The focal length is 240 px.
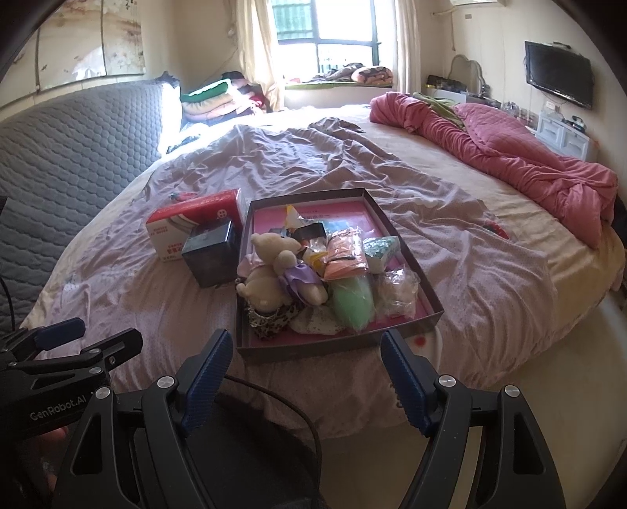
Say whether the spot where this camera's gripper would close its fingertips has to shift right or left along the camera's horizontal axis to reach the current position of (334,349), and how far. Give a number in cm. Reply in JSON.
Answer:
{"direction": "right", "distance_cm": 2.6}

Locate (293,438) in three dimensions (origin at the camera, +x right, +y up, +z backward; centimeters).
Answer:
(-1.8, -20.0, -23.3)

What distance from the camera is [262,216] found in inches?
17.06

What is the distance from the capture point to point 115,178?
2.426 ft

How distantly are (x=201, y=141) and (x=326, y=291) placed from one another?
129.8 cm

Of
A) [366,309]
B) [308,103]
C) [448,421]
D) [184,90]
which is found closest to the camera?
[448,421]

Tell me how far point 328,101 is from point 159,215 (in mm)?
2922

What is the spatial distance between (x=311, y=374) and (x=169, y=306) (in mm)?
227

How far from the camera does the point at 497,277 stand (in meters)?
0.287

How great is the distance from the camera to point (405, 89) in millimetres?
2194

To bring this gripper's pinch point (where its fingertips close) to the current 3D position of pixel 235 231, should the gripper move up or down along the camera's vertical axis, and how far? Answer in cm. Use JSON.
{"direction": "up", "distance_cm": 9.2}

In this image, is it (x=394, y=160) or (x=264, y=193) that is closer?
(x=264, y=193)

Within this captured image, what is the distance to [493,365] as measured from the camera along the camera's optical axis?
246 mm

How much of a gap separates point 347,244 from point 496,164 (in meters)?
0.694

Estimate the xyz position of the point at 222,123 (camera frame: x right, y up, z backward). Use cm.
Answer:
(-66.1, 110.5, -152.5)

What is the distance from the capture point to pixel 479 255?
12.85 inches

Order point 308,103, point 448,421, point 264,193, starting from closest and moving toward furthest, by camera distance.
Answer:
point 448,421 → point 264,193 → point 308,103

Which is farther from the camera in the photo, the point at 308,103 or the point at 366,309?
the point at 308,103

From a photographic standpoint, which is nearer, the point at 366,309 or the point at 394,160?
the point at 366,309

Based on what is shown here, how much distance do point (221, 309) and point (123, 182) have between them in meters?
0.966

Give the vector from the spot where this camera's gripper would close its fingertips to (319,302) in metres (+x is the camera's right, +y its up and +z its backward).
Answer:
(0.009, 0.004, -0.105)

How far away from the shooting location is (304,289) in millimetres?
230

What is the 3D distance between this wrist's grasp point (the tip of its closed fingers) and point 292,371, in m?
0.137

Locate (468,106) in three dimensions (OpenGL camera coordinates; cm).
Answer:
(80.3, 81.5, -81.3)

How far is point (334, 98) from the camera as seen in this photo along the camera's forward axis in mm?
2447

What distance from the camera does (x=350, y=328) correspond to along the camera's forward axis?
0.768 feet

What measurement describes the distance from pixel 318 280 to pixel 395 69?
3339mm
